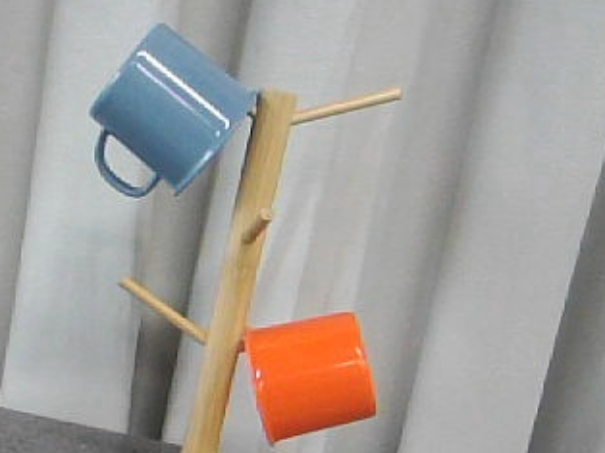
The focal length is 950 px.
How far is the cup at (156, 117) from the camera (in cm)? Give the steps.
Actual size: about 6.6 cm
Endpoints: (111, 81), (209, 159)
Apparent size = sqrt((209 - 111)^2 + (159 - 81)^2) = 125 px
Depth = focal length * actual size / apparent size = 950 * 6.6 / 125 = 50.2 cm
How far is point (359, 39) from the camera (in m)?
0.65
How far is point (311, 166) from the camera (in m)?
0.66
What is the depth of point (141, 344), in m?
0.75
